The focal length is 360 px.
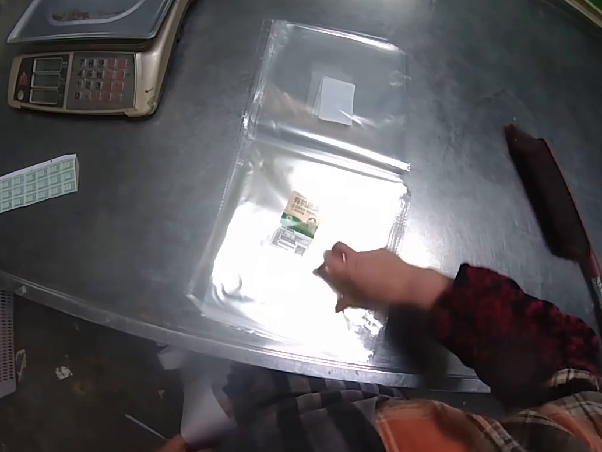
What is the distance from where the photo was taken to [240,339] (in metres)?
0.470

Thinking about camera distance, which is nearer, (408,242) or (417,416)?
(417,416)

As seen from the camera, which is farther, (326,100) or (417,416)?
(326,100)

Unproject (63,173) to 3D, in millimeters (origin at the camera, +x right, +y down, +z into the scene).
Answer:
(-391, -90, 498)

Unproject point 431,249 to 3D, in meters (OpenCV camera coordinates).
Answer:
(0.204, 0.036, 0.532)

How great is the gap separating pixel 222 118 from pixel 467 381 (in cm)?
56.4

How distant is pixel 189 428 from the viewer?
346mm

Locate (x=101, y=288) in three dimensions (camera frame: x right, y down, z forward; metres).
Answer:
(-0.300, 0.098, 0.476)

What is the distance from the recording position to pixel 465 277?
0.364 metres

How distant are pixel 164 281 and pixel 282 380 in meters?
0.220

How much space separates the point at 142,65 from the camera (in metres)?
0.490

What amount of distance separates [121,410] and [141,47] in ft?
3.898

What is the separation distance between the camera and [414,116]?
591 millimetres

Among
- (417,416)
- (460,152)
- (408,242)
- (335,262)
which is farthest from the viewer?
(460,152)

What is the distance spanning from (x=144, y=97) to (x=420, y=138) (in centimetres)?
46.3

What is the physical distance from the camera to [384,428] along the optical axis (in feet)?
0.744

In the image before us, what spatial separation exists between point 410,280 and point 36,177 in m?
0.609

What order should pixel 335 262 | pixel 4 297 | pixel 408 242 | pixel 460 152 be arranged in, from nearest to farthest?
pixel 335 262
pixel 408 242
pixel 460 152
pixel 4 297

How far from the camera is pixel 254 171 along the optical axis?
53.5cm

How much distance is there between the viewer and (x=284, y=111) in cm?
56.1

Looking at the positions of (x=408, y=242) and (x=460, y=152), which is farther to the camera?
(x=460, y=152)

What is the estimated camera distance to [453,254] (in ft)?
1.769

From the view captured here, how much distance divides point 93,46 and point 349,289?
55.7cm
